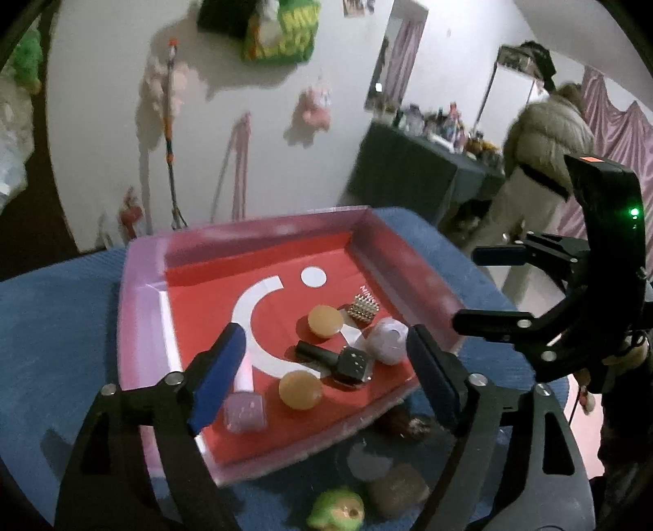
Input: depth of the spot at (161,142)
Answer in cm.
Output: Approximately 90.0 cm.
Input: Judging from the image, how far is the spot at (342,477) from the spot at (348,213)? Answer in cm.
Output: Approximately 31.0 cm.
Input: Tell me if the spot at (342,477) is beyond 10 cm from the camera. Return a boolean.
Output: True
